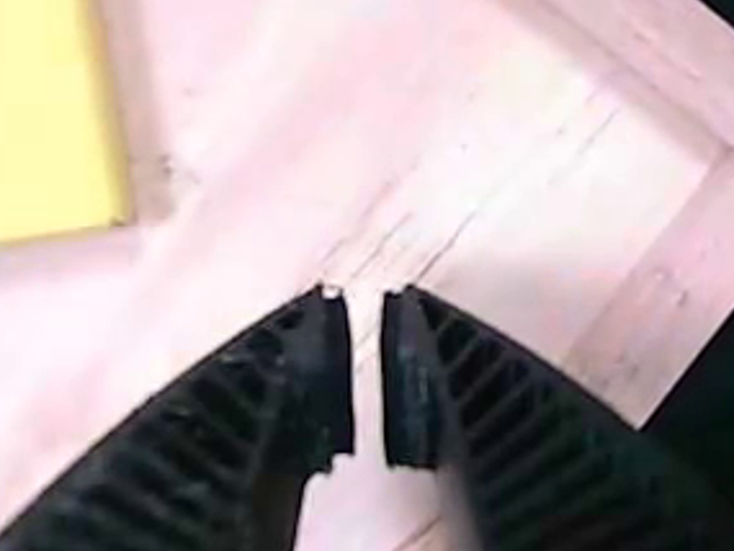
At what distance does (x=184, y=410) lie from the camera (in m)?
0.110

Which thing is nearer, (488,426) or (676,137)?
(488,426)

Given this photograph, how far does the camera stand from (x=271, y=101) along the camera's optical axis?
0.449 feet

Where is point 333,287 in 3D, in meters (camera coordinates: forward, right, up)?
(0.142, -0.004, -0.001)

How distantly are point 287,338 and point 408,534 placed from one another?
41 millimetres

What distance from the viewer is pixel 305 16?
13.5 cm

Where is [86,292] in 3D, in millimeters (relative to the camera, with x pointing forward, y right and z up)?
(141, -33, -2)

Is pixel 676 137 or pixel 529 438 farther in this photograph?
pixel 676 137

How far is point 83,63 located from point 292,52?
2.4 centimetres

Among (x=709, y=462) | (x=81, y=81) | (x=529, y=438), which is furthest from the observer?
(x=709, y=462)

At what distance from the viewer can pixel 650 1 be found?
131mm

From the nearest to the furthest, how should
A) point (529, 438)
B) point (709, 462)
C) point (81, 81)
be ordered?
point (529, 438) < point (81, 81) < point (709, 462)

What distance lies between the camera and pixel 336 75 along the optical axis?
0.448ft

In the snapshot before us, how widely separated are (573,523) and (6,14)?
0.260ft

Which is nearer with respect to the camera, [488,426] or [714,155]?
[488,426]

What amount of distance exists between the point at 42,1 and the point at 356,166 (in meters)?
0.039

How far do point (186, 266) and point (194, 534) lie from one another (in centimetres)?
5.0

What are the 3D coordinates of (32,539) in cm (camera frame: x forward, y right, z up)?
(9.6, -2.6, -2.0)

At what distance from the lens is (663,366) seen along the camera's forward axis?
0.140 m

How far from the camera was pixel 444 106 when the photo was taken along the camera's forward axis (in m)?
0.138

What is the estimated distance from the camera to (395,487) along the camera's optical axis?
0.485 ft

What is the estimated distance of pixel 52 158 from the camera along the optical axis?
0.425 feet
